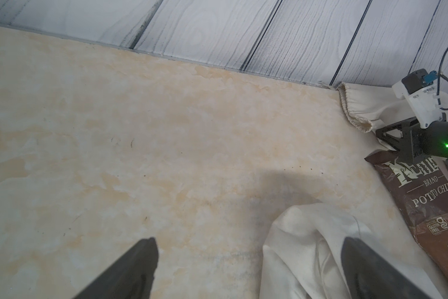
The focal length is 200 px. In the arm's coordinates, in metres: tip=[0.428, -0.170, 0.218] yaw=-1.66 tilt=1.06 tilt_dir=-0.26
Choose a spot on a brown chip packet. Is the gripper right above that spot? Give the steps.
Brown chip packet: at (440, 223)
Going straight down, the gripper lands at: (198, 257)
Offset right in the picture ≈ 0.409 m
Offset up in the picture ≈ 0.051 m
Picture right, in the arm's axes = (cos(yaw), sin(yaw)) = (cos(-1.66), sin(-1.66)) = (-0.089, -0.996)
Picture up, in the arm's axes = (-sin(yaw), cos(yaw)) = (0.996, -0.089)
Move = offset right × picture right + offset up × picture up = 0.409 × (-0.089, -0.996) + 0.051 × (0.996, -0.089) = (0.014, -0.412) m
Goal = tip + move = (0.428, -0.170) + (0.014, -0.412) = (0.442, -0.582) m
Length of the move = √(0.014² + (-0.412)²) = 0.412 m
Lined up (within 0.02 m)? 0.412 ≥ 0.02, so no
